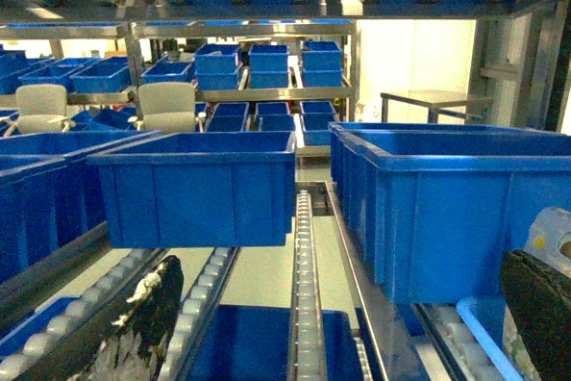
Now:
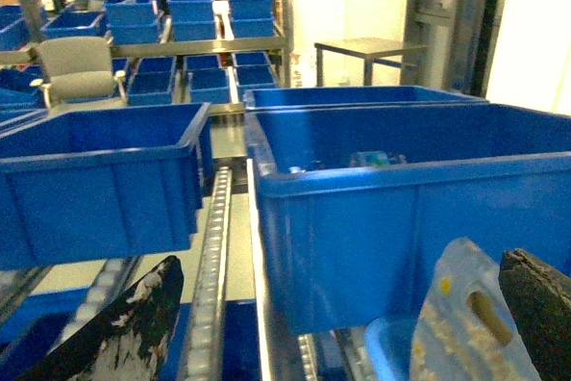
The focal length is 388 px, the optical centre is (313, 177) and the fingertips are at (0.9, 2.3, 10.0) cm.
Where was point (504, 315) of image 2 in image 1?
out of view
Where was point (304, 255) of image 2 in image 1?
[408, 226]
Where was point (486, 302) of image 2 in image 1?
out of view
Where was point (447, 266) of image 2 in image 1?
[540, 228]
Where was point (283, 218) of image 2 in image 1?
[392, 193]
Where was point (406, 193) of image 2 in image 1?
[498, 180]
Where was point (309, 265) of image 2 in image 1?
[411, 236]
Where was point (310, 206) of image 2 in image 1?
[418, 182]
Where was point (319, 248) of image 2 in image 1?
[422, 221]
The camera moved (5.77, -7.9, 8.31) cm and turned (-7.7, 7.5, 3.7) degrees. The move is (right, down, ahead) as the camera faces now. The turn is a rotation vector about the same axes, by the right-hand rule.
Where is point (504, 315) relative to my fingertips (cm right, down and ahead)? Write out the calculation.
Match in image 1: out of view, so can't triangulate
Depth by eye ≈ 22.5 cm
Right of the camera ≈ 11.2 cm
Down from the camera ≈ 8.1 cm
Offset = (right, down, depth) − fingertips = (11.2, 8.1, 22.5) − (0.9, 2.3, 10.0) = (10.3, 5.8, 12.5) cm
Would the fingertips close on that exact spot? no
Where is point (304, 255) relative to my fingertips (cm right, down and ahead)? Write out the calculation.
Match in image 1: (408, 226)
Lens distortion: small
Without the rotation = (408, 226) rotated by (7.7, -7.5, -3.7) degrees = (356, 169)
Disparity in y = 169 − 255 = -86 px
Pixels from centre = 169 − 177 = -8 px
Depth = (focal length × move down − pixels from centre × move ahead) ÷ disparity = (388 × (-7.9) − (-8) × 8.31) ÷ (-86) = (-3065.2 − (-66.48)) ÷ (-86) = -2998.72 ÷ (-86) = 34.9 cm
Right of the camera = (x − centre x) × depth ÷ focal length = (304 − 313) × 34.9 ÷ 388 = -0.8 cm
Down from the camera = (y − centre y) × depth ÷ focal length = (255 − 177) × 34.9 ÷ 388 = 7.0 cm
Offset = (right, down, depth) − fingertips = (-0.8, 7.0, 34.9) − (0.9, 2.3, 10.0) = (-1.7, 4.7, 24.9) cm
Would the fingertips close on that exact spot? no
